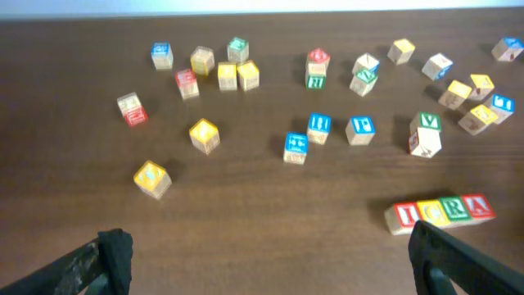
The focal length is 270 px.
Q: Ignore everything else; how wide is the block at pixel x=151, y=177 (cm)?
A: 4.3
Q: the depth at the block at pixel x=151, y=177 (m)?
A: 0.341
